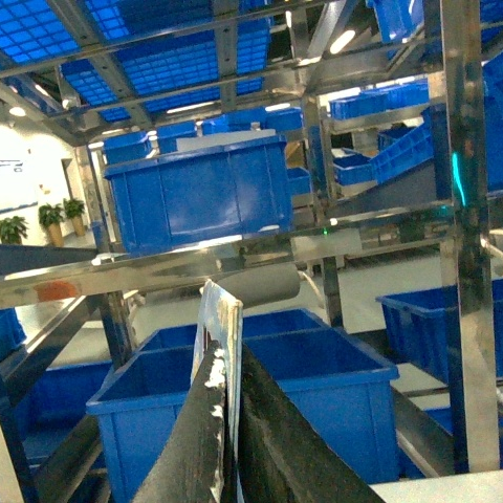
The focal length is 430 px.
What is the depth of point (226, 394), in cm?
8.4
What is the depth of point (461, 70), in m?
0.45
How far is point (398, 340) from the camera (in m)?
1.17
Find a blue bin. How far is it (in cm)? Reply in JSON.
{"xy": [182, 198], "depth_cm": 80.2}
